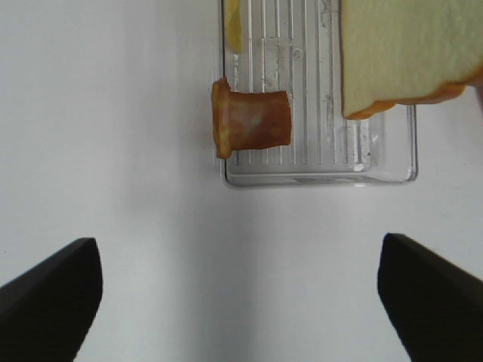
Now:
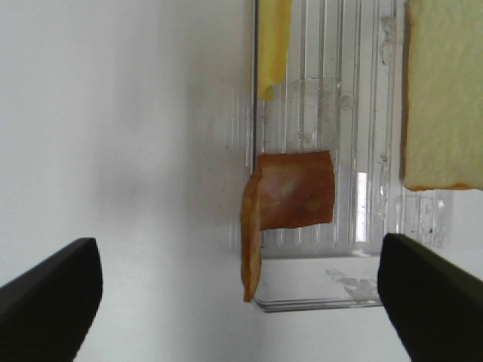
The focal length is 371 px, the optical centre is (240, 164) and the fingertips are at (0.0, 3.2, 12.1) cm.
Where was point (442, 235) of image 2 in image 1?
[378, 157]
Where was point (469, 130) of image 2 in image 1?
[378, 61]
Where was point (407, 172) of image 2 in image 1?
[345, 105]
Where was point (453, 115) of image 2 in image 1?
[370, 54]
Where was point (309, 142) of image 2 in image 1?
[270, 85]
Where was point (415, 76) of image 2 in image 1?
[346, 32]
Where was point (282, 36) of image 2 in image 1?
out of view
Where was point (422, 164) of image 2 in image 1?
[353, 96]
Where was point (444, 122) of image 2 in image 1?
[365, 60]
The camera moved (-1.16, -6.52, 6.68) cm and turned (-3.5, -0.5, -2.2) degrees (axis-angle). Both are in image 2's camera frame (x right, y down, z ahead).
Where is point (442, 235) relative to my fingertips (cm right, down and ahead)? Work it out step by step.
Same point in image 1: (378, 157)
Lens distortion: small
With the camera's turn undone = (378, 157) rotated by (3.5, 0.5, 2.2) degrees = (383, 140)
Shift in y = 140 − 235 = -95 px
Pixels from centre = 140 − 164 = -24 px
Depth = (focal length × move down − pixels from centre × move ahead) / shift = (371 × (-6.52) − (-24) × 6.68) / (-95) = (-2418.92 − (-160.32)) / (-95) = -2258.6 / (-95) = 23.8 cm
Right of the camera ≈ 12.8 cm
Down from the camera ≈ 4.5 cm
Offset = (right, down, depth) − fingertips = (12.8, 4.5, 23.8) − (0.0, 3.2, 12.1) = (12.8, 1.3, 11.7) cm
Between the fingers? no
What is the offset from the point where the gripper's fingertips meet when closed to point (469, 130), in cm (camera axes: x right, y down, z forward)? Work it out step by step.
Same point in image 1: (378, 61)
Lens distortion: small
With the camera's turn undone = (378, 61) rotated by (3.5, 0.5, 2.2) degrees = (389, 41)
Shift in y = 41 − 130 = -89 px
Pixels from centre = 41 − 164 = -123 px
Depth = (focal length × move down − pixels from centre × move ahead) / shift = (371 × (-6.52) − (-123) × 6.68) / (-89) = (-2418.92 − (-821.64)) / (-89) = -1597.28 / (-89) = 17.9 cm
Right of the camera = (x − centre x) × depth / focal length = (469 − 240) × 17.9 / 371 = 11.0 cm
Down from the camera = (y − centre y) × depth / focal length = (130 − 164) × 17.9 / 371 = -1.6 cm
Offset = (right, down, depth) − fingertips = (11.0, -1.6, 17.9) − (0.0, 3.2, 12.1) = (11.0, -4.8, 5.8) cm
Between the fingers? no
